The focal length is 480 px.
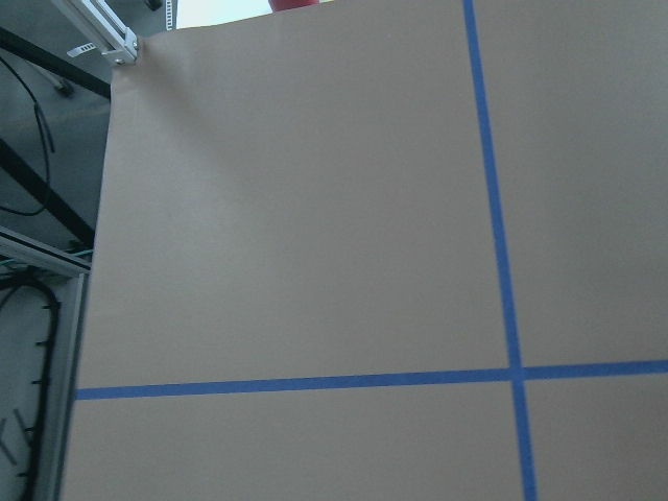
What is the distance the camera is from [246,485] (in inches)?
15.95

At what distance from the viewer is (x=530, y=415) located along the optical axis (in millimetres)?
377

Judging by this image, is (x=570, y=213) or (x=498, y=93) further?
(x=498, y=93)

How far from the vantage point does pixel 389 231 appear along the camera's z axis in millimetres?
438

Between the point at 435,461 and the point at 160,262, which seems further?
the point at 160,262

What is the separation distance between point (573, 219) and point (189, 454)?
0.39m

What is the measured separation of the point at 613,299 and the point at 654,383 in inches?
2.71

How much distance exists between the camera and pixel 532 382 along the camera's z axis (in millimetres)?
383

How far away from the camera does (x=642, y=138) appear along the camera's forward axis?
41.4cm

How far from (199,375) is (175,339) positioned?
42mm

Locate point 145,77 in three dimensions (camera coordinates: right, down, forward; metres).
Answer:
(-0.210, -0.195, 0.540)

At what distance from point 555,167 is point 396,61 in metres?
0.18

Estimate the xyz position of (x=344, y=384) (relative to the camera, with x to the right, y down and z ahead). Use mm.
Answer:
(9, 112, 411)

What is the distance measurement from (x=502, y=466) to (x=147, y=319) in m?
0.34

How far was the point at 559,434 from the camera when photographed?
1.213 ft

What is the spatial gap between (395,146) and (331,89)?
93mm

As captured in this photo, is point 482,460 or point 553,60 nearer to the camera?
point 482,460

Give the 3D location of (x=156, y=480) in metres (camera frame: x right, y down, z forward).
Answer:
(-0.155, 0.199, 0.421)

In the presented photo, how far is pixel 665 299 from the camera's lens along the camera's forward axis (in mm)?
379

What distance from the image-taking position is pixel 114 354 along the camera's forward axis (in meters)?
0.46

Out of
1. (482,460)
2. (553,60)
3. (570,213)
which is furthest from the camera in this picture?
(553,60)

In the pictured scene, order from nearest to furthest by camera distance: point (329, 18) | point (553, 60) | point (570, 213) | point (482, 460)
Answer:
1. point (482, 460)
2. point (570, 213)
3. point (553, 60)
4. point (329, 18)

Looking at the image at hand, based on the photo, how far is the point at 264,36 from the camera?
1.710 feet
